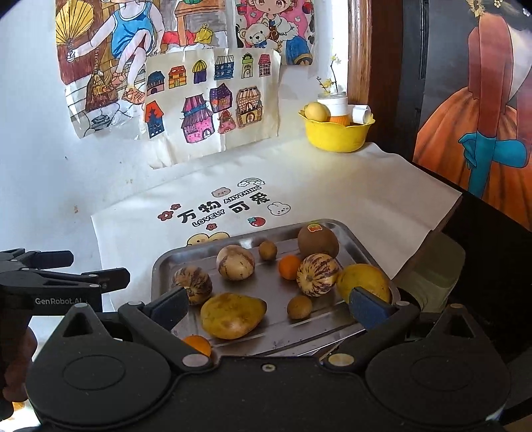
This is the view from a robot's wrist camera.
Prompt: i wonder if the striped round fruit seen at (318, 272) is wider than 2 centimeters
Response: yes

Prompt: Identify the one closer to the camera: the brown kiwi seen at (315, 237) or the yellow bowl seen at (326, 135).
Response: brown kiwi

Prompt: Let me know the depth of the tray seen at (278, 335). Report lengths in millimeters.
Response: 270

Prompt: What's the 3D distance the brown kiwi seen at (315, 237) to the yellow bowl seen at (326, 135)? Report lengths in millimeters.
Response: 382

